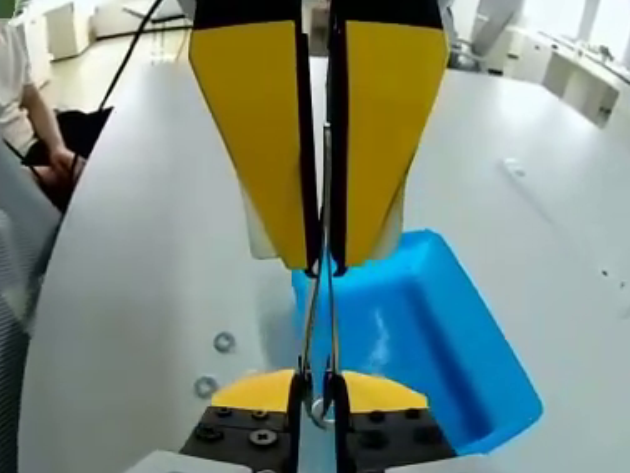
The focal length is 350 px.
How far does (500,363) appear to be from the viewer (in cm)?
19.9

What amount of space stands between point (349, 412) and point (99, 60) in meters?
4.04

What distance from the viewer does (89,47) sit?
3273mm

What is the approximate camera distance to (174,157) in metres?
0.40

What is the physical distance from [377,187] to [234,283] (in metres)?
0.23

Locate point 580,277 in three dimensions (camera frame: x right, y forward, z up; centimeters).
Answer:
(30.0, 31.6, -5.2)

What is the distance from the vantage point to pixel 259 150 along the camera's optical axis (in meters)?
0.06

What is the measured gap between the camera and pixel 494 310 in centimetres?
28.1

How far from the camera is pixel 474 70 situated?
5.947 feet

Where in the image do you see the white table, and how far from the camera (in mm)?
[120,308], 246 mm

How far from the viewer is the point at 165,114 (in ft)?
1.59

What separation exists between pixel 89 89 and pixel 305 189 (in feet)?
10.33

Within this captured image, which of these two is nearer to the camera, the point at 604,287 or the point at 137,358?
the point at 137,358

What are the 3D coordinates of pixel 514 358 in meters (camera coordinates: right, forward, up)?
(0.125, 0.189, -0.080)

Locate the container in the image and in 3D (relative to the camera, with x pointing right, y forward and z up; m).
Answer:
(427,340), at (0.086, 0.254, -0.081)

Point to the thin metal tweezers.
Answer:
(312,313)

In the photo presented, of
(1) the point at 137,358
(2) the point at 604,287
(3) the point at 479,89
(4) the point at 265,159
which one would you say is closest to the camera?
(4) the point at 265,159

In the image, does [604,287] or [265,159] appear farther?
[604,287]

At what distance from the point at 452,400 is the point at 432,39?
235 mm

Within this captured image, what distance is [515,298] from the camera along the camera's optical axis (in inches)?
11.46
